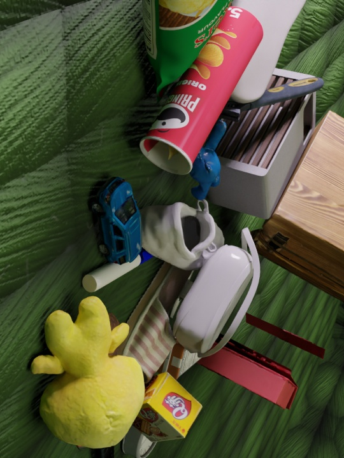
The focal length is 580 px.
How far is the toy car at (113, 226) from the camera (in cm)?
71.4
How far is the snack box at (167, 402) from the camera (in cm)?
91.8
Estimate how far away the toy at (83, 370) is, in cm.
70.8
